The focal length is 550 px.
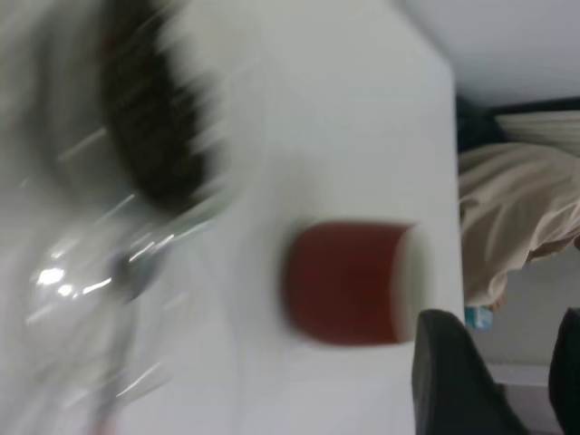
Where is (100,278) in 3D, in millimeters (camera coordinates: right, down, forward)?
(-93, 26, 266)

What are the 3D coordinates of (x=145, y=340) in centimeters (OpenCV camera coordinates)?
(-7.9, 6.1, 29.2)

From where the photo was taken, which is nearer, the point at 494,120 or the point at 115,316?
the point at 115,316

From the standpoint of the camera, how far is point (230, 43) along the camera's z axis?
367 millimetres

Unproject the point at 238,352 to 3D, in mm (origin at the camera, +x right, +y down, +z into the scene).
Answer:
(-38, 84, 364)

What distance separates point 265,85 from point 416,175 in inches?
14.73

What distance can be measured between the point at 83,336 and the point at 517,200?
4.087 feet

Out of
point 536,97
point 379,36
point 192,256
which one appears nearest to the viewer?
point 192,256

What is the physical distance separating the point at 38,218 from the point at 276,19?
0.848ft

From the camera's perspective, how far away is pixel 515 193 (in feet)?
4.362

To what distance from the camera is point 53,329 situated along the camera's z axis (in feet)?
0.802

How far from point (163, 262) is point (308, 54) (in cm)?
24.6

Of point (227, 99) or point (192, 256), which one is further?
point (227, 99)

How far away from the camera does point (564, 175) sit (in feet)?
4.201

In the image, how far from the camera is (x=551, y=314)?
1.549 metres

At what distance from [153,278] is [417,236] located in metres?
0.202

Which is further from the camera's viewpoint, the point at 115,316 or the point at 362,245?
the point at 362,245

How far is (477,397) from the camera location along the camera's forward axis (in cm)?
8.9

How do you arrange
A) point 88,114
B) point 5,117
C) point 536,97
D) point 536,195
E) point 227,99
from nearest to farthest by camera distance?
point 5,117 → point 88,114 → point 227,99 → point 536,97 → point 536,195

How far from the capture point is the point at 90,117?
0.263 m

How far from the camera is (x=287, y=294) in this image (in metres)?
0.411

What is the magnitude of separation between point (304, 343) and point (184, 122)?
10.49 inches

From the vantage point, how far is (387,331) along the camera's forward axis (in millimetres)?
366
